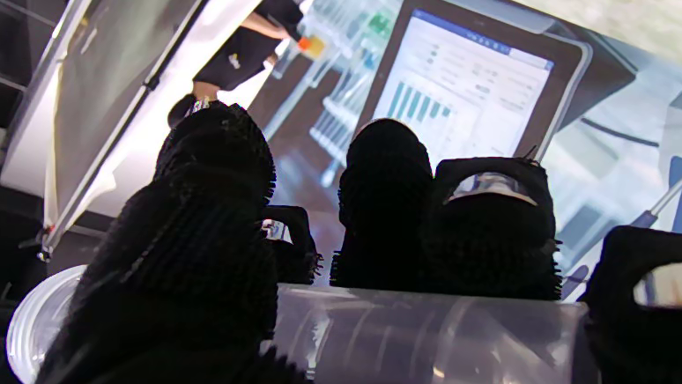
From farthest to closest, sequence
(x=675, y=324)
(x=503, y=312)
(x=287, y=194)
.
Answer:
(x=287, y=194), (x=503, y=312), (x=675, y=324)

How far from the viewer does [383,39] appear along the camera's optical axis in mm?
964

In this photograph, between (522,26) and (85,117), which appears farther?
(85,117)

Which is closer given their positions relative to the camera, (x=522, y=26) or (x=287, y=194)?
(x=522, y=26)

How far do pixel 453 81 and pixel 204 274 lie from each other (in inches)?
31.99

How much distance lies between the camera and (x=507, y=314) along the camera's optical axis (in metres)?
0.078

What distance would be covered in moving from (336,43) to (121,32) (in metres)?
1.298

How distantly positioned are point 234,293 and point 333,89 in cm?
96.5

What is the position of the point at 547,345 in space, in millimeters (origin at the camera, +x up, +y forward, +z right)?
(-24, 73, 33)

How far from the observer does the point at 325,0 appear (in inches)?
45.06

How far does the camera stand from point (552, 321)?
0.245 ft

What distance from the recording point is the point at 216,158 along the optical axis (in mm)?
96

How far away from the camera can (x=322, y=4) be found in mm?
1145

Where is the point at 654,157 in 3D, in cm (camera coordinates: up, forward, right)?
(4.3, 57.5, 38.9)

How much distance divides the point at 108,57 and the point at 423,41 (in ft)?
4.939

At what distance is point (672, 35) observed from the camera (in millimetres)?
387

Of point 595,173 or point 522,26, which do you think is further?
point 522,26

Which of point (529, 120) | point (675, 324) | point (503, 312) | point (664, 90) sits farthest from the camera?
point (529, 120)

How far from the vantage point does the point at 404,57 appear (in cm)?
91.5

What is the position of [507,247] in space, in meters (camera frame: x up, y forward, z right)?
(-0.011, 0.091, 0.033)

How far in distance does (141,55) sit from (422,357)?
179.7 centimetres

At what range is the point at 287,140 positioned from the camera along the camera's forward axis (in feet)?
3.421

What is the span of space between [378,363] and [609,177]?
625 mm
